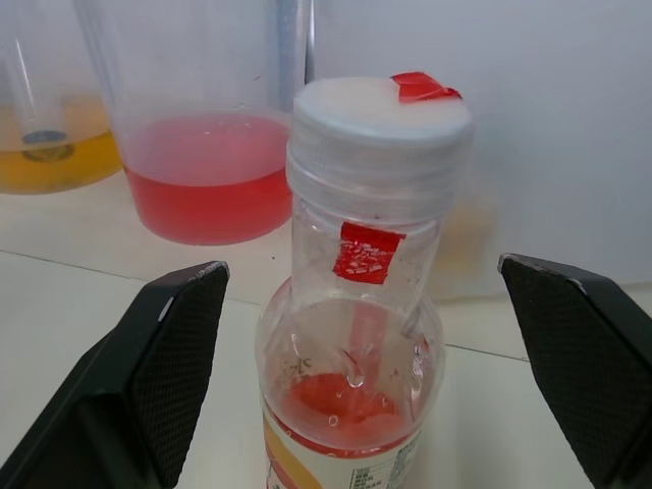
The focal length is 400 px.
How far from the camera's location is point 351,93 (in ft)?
0.233

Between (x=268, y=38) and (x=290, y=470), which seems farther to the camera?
(x=268, y=38)

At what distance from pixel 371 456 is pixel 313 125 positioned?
0.100 metres

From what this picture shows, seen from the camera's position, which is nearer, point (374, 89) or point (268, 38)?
point (374, 89)

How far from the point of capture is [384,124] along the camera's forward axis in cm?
6.7

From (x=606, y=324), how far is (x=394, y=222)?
39 millimetres

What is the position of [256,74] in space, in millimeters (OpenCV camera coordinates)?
(-52, -124, 300)

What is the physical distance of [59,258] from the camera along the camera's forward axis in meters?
0.329

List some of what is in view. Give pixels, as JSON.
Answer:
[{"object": "cap", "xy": [379, 113]}]

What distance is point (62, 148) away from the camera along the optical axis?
1.323 ft

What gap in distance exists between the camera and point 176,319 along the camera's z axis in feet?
0.228

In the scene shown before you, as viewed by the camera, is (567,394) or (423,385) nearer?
(567,394)

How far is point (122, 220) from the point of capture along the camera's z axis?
15.02 inches

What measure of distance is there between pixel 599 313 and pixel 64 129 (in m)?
0.470

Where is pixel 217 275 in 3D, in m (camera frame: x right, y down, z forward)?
(-0.025, 0.008, 0.092)

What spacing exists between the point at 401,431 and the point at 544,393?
0.047 meters

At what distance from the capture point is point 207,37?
272 mm

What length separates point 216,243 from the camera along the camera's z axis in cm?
36.5
